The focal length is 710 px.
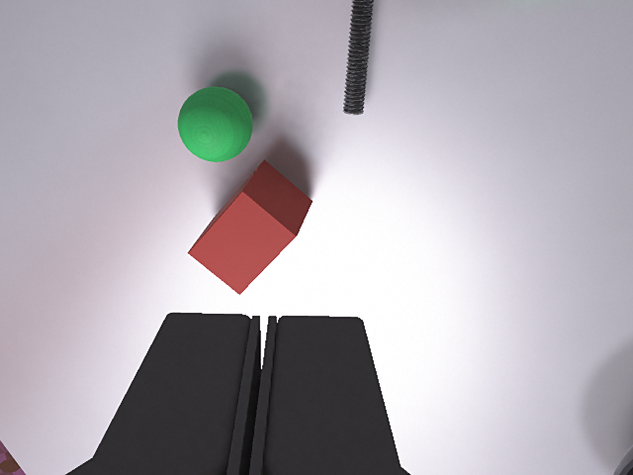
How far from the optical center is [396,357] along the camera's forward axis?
0.391m

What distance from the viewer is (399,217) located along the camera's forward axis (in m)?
0.355

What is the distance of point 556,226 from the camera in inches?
13.50

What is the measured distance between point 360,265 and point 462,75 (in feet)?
0.361

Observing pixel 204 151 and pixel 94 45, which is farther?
pixel 94 45

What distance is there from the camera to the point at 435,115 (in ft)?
1.082

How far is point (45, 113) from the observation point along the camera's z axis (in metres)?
0.363

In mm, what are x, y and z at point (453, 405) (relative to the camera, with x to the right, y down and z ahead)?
(77, 94, 398)

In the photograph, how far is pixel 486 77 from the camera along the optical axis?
318 mm

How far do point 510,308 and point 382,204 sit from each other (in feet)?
0.285

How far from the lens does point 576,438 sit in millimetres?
394

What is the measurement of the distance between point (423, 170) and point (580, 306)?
10.7 centimetres

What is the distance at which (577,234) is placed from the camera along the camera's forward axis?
1.125 ft

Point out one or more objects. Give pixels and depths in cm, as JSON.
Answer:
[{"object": "bolt", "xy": [358, 56], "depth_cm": 31.2}, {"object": "ball", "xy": [215, 124], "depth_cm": 31.4}, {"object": "block", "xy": [252, 228], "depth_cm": 32.4}]

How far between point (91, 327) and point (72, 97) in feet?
0.454

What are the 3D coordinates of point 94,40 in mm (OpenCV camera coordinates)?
(-107, -95, 342)
